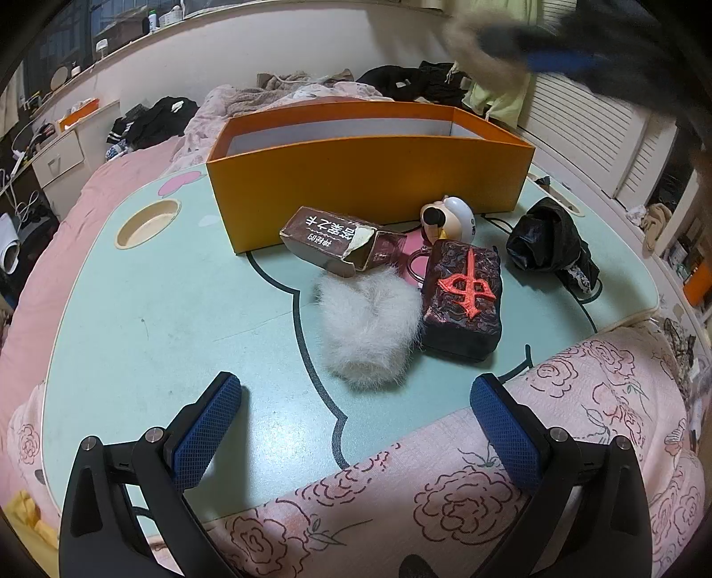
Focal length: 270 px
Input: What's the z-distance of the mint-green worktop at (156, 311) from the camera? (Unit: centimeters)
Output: 13.8 centimeters
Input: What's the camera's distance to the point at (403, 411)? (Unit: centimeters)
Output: 11.1 centimeters
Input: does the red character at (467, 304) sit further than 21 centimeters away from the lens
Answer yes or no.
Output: No
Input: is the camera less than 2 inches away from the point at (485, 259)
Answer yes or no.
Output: No
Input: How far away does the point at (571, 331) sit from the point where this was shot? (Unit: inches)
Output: 5.3 inches
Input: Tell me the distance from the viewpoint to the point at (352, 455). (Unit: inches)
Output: 3.8 inches
